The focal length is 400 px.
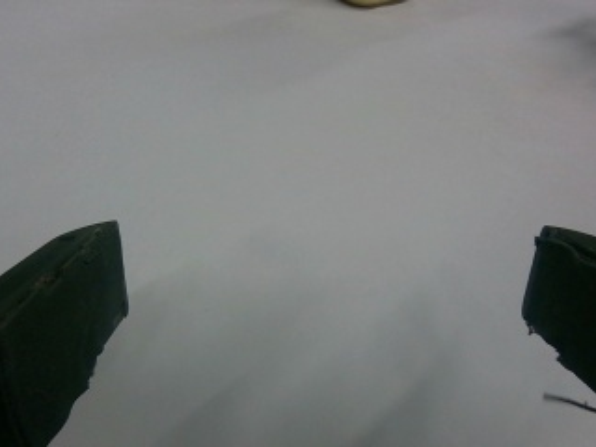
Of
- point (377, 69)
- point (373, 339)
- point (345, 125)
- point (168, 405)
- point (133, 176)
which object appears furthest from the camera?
point (377, 69)

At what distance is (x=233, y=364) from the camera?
12.6 centimetres

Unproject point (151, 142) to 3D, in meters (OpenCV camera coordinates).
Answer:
(-0.071, -0.039, 0.192)

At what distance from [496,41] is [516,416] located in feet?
1.01

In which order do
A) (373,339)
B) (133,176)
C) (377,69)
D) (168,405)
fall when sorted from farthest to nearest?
1. (377,69)
2. (133,176)
3. (373,339)
4. (168,405)

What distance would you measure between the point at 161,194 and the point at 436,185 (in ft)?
0.42

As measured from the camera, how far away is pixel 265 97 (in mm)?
232

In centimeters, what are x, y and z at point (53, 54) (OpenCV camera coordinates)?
(-14.6, -10.1, 23.4)

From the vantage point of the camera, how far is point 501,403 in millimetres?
130

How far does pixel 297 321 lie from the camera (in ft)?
0.46

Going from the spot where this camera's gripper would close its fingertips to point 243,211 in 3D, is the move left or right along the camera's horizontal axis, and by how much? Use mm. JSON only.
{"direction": "left", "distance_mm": 30}

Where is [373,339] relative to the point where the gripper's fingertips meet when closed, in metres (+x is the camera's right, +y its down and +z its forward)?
(0.019, 0.033, 0.026)

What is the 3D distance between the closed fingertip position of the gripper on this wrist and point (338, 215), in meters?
0.07

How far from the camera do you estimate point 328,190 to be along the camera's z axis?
0.609 ft

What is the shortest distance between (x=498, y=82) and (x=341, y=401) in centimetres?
25.4

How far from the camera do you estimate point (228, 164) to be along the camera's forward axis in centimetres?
18.8

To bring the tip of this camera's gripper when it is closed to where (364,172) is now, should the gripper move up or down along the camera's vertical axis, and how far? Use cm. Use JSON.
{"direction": "up", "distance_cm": 3.2}

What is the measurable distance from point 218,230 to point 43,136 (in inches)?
3.97

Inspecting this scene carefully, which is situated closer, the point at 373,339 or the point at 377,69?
the point at 373,339

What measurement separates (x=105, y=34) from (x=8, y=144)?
0.12 meters

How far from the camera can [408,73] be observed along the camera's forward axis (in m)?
0.28

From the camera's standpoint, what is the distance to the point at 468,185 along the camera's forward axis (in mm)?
202

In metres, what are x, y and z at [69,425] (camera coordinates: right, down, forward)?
(-0.063, 0.056, 0.108)

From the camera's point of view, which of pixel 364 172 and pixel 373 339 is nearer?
pixel 373 339

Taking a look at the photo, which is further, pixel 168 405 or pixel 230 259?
pixel 230 259

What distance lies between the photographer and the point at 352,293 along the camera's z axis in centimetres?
15.0

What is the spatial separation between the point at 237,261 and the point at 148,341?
43mm
